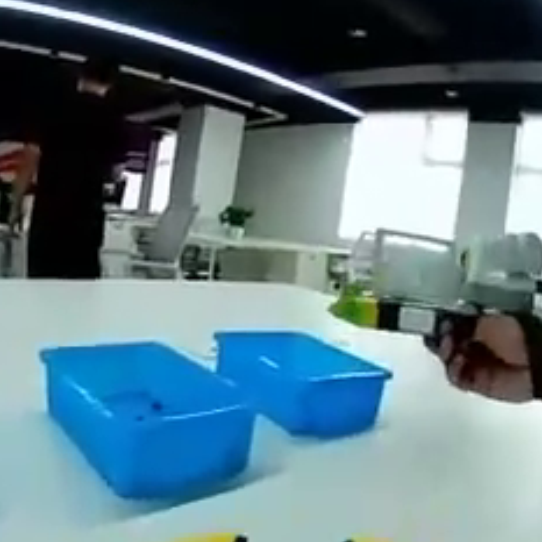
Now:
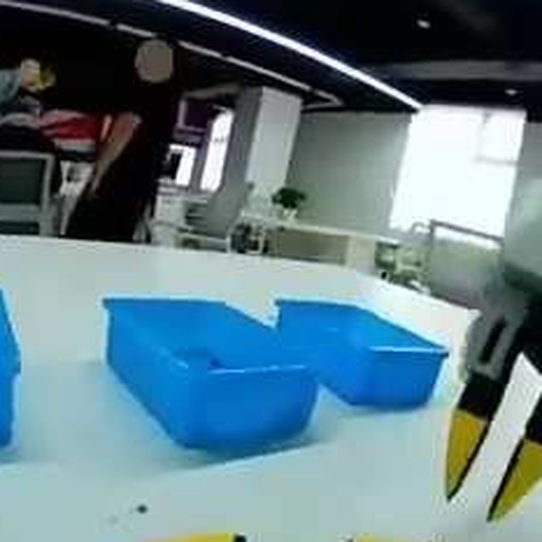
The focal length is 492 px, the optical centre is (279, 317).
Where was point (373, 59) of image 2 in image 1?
[312, 71]
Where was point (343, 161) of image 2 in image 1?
[289, 175]
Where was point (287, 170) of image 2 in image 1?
[233, 188]
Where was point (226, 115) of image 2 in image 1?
[170, 136]
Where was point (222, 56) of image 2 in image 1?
[163, 78]
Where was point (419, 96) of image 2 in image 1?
[361, 104]
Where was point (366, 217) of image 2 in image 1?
[315, 229]
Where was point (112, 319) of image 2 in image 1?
[50, 371]
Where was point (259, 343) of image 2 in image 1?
[196, 383]
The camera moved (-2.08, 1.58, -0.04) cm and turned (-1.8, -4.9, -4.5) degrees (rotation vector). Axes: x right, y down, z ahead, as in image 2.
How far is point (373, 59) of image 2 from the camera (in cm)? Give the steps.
Match in image 1: (312, 71)
Lens distortion: too large to triangulate
Estimated depth ≈ 428.9 cm
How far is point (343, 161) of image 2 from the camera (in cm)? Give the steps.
Match in image 1: (289, 175)
Lens distortion: too large to triangulate
Estimated depth ≈ 524.1 cm
